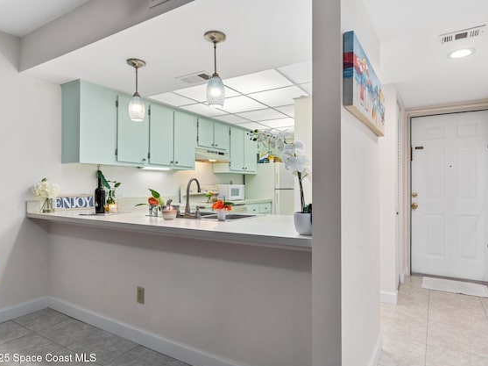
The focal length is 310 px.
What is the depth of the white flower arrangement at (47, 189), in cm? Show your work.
Endpoints: (31, 190), (59, 190)
Physical size ~ 25.6 cm
Apparent size = 59 - 31 = 28 px
Depth = focal length * physical size / apparent size = 310 * 25.6 / 28 = 283.4 cm
